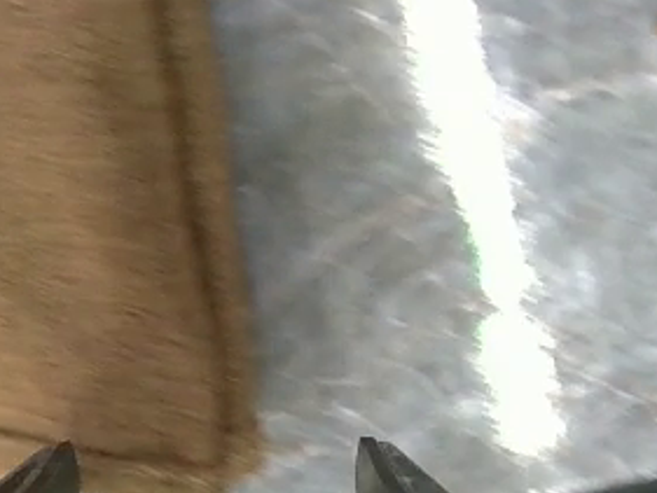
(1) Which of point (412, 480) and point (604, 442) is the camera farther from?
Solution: Point (604, 442)
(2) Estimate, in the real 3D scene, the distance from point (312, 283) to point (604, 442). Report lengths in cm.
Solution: Roughly 6 centimeters
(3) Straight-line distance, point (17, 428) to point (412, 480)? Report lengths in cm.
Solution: Roughly 7 centimeters
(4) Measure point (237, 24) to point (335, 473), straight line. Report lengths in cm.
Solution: Roughly 8 centimeters
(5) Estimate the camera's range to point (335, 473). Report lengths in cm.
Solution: Roughly 17 centimeters
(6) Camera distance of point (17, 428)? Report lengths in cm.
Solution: Roughly 16 centimeters
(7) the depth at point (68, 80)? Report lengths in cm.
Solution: Roughly 14 centimeters
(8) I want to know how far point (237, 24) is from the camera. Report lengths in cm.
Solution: Roughly 15 centimeters
